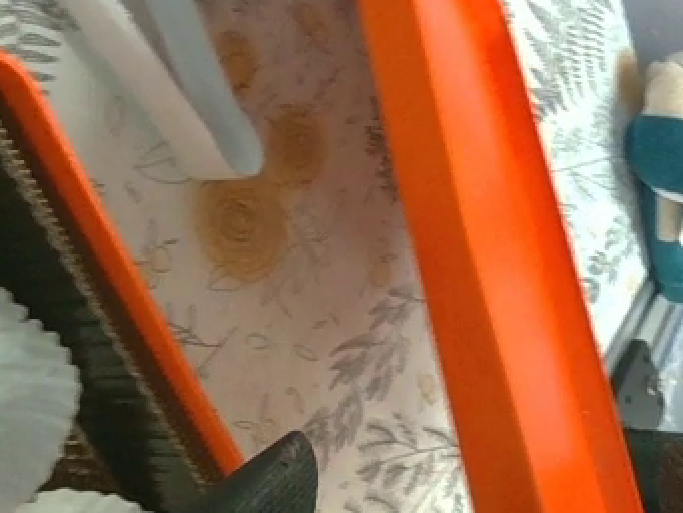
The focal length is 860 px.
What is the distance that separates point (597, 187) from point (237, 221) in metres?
0.303

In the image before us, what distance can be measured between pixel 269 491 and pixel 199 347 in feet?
0.624

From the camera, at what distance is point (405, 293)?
0.391m

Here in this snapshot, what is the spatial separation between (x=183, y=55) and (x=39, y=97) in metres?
0.104

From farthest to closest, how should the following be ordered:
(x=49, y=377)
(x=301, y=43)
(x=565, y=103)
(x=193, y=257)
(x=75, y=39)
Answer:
(x=565, y=103)
(x=301, y=43)
(x=193, y=257)
(x=75, y=39)
(x=49, y=377)

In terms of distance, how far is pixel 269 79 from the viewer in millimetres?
337

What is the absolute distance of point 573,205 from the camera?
521 mm

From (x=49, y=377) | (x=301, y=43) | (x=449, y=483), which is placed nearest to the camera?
(x=49, y=377)

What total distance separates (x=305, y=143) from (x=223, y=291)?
2.82 inches

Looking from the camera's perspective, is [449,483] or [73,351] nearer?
[73,351]

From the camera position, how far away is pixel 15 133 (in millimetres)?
212

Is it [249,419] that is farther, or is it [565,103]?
[565,103]

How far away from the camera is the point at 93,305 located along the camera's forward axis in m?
0.229

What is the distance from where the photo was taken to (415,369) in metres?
0.393

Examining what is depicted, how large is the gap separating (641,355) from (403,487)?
260mm

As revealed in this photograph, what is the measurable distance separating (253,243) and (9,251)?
107 millimetres

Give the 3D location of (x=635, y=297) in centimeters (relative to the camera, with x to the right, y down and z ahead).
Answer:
(20.7, 2.8, 58.2)

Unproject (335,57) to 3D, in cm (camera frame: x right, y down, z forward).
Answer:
(0.0, -8.0, 36.5)

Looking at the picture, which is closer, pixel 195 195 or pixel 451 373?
pixel 451 373

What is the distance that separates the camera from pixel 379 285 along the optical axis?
0.377 meters

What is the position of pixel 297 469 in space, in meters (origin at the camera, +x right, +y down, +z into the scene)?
(-0.006, 0.033, 0.132)

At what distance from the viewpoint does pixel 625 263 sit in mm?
573

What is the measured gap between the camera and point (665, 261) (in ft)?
1.927
